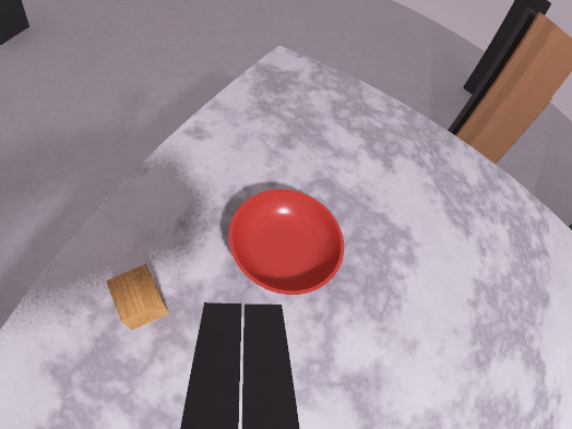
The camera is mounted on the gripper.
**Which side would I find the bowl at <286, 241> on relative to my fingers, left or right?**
right

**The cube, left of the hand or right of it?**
left

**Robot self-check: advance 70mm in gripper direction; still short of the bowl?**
yep

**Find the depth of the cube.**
approximately 217mm

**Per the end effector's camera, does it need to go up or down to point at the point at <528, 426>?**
down

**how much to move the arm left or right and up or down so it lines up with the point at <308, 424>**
right: 48mm and down: 148mm

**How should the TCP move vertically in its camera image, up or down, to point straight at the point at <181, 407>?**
down

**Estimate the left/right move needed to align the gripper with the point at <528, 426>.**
right: 305mm

